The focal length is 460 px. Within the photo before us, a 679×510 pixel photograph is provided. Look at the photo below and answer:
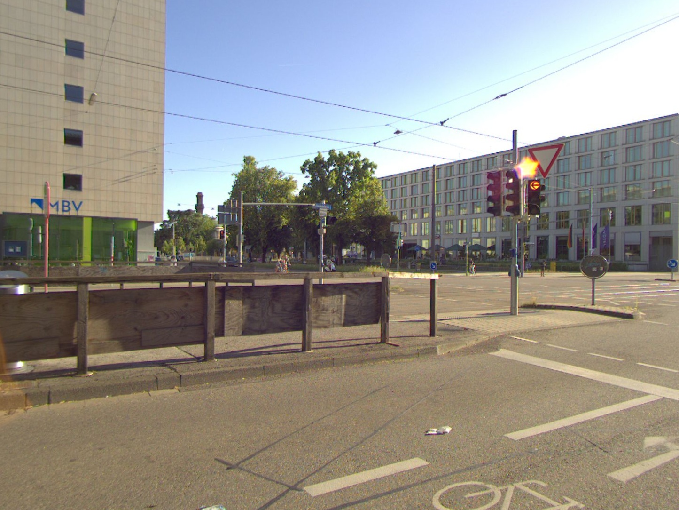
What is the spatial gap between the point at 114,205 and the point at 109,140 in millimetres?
4943

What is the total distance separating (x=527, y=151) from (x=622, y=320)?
4.27 metres

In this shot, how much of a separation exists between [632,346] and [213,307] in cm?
691

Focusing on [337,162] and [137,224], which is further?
[337,162]

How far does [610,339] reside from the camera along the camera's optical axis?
8636 millimetres

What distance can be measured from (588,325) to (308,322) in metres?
6.60

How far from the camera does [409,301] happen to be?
14.6m

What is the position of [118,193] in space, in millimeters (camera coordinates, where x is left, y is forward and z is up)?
(17910, 36096, 4803)

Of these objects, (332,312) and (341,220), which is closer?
(332,312)

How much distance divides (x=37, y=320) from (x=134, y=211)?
35.2 m

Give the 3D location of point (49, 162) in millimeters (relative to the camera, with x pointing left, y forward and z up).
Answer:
(21924, 33305, 6743)

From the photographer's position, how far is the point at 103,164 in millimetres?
35439

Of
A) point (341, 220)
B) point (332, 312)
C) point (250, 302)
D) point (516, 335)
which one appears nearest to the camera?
point (250, 302)

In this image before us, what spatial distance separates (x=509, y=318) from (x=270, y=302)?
21.1 ft

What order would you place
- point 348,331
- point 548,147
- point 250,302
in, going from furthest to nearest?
point 548,147, point 348,331, point 250,302

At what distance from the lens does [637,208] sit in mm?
77654

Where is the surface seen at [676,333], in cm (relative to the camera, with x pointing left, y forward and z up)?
(-653, 955, -146)

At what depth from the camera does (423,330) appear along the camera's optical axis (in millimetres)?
8483

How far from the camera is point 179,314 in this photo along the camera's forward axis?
550 centimetres

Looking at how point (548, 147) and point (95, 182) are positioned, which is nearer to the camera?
point (548, 147)

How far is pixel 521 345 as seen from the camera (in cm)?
791

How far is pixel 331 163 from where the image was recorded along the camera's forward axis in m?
68.4

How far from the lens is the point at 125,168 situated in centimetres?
3646
